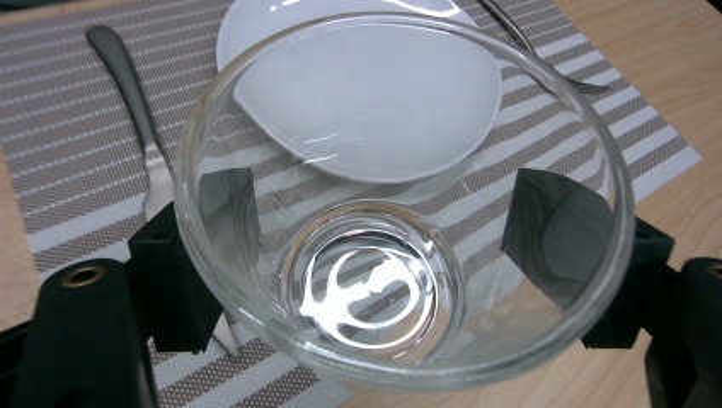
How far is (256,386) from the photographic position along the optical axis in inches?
7.10

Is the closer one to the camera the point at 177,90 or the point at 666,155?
the point at 177,90

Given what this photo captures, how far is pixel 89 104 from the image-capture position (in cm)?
22.8

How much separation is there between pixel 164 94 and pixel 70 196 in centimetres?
8.3

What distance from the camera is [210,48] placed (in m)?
0.261

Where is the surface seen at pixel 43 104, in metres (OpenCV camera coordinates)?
(-0.193, -0.061, 0.223)

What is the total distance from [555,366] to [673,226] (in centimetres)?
15.1

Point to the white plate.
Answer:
(375,94)

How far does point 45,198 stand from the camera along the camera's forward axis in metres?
0.201

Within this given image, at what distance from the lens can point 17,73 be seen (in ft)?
0.751

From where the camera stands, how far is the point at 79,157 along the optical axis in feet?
0.699

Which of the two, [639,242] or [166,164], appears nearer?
[639,242]

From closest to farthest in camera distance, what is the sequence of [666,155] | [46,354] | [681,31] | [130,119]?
[46,354]
[130,119]
[666,155]
[681,31]

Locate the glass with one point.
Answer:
(401, 211)

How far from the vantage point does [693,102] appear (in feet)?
1.082

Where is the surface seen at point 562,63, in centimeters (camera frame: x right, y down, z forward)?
(17.3, -12.1, 31.6)

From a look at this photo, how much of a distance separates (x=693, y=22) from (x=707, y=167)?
0.185m

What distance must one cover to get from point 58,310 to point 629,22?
18.74 inches

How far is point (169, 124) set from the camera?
0.231 meters

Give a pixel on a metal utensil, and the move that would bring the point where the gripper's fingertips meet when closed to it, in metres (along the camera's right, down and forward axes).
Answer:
(128,94), offset (-0.149, -0.064, 0.120)
